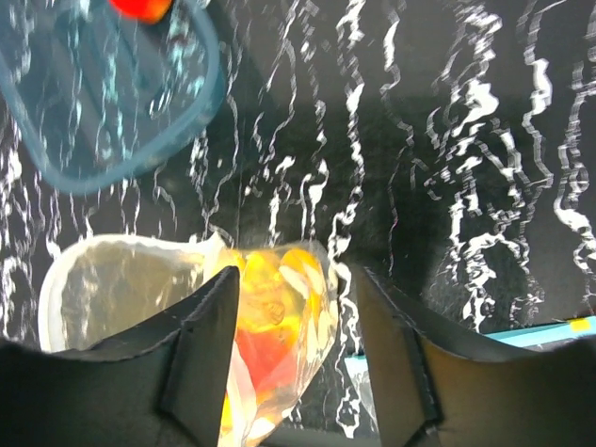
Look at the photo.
**Question:** From the camera's viewpoint, is the point at <370, 241> closer in than the point at <18, 180>? True or false?
**Answer:** true

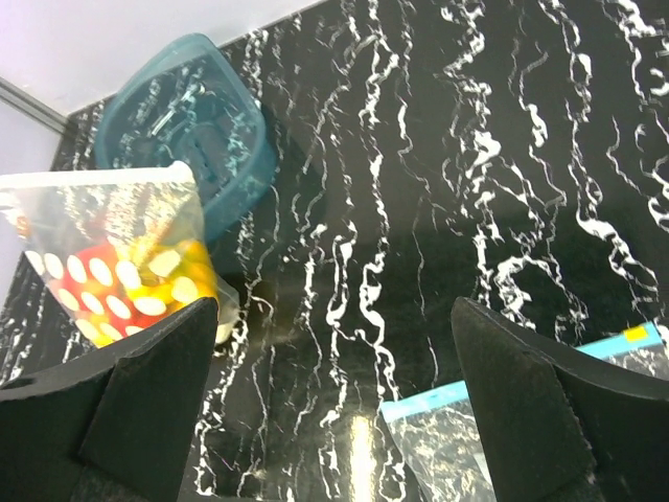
**Question:** From the camera's viewpoint, is the point at <41, 209> closer in than the point at <330, 78>? True or false?
**Answer:** true

